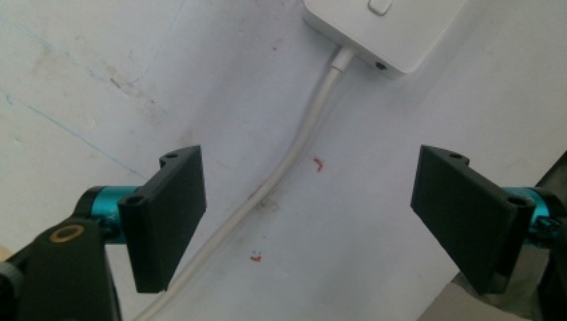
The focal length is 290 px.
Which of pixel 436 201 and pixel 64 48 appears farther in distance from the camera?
pixel 64 48

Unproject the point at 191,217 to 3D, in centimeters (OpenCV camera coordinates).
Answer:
(-3.1, 1.9, 9.7)

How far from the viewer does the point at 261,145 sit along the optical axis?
22.8 cm

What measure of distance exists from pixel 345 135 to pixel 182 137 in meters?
0.129

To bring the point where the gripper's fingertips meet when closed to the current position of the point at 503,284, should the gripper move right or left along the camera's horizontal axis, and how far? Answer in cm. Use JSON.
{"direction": "right", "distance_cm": 4.6}

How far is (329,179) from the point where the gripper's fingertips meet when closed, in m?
0.121

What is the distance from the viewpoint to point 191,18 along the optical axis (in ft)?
0.707

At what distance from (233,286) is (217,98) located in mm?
160

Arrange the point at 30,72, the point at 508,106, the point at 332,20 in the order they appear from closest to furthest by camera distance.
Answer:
the point at 332,20
the point at 508,106
the point at 30,72

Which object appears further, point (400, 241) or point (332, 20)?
point (400, 241)

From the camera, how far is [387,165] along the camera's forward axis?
223 mm

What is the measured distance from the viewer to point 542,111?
20.8cm

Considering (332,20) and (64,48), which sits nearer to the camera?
(332,20)

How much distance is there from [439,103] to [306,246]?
150 mm

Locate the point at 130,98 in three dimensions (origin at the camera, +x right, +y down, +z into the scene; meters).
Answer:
(-0.122, -0.049, 0.229)

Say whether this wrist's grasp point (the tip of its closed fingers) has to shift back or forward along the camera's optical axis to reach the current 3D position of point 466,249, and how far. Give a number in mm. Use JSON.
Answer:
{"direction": "back", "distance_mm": 30}

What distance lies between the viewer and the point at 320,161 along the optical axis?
227 mm

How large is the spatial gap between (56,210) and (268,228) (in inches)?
7.32

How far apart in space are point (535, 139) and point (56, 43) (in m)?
0.372

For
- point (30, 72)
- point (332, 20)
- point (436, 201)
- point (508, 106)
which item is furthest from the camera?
point (30, 72)

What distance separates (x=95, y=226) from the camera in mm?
66

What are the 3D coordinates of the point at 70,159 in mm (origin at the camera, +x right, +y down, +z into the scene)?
(-179, -1, 242)

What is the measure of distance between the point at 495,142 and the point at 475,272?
0.584 feet

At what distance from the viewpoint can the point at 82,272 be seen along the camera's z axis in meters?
0.053

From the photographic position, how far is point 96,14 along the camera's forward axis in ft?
0.722

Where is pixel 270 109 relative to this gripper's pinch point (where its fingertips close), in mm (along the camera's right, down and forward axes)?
(-20, -41, 111)

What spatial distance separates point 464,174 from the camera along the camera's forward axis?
0.083 m
